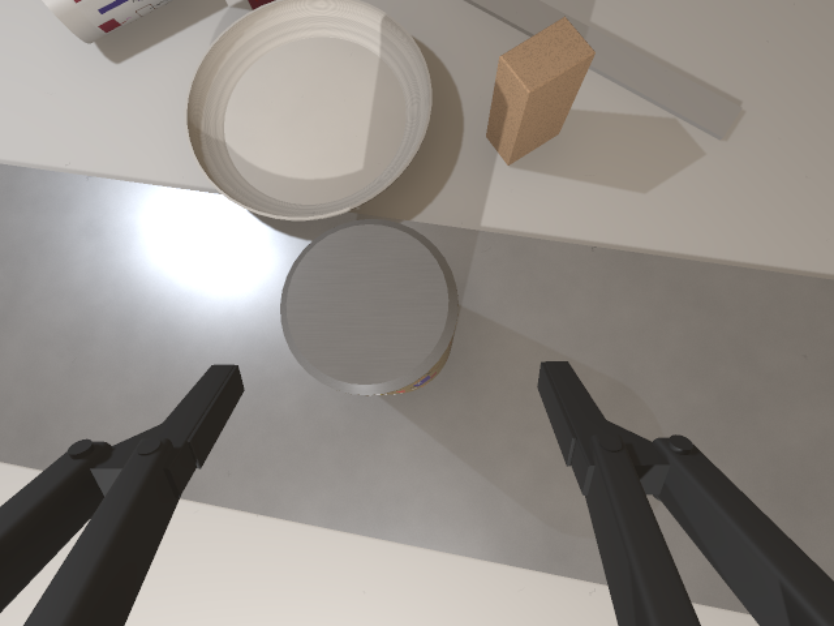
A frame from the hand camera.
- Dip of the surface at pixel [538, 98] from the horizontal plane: 90 degrees
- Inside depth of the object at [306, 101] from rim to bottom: 1.8 cm
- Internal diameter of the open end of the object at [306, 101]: 16.6 cm
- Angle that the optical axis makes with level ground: 79 degrees
